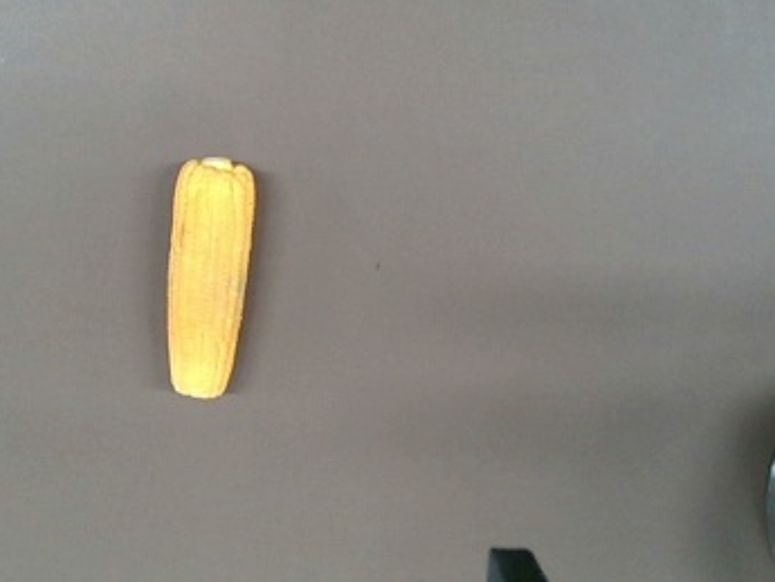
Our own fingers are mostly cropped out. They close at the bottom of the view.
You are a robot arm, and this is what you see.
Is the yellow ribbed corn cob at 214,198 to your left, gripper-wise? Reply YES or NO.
YES.

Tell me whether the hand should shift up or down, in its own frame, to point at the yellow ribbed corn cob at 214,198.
Up.

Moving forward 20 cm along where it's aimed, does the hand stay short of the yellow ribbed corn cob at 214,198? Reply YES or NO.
YES.

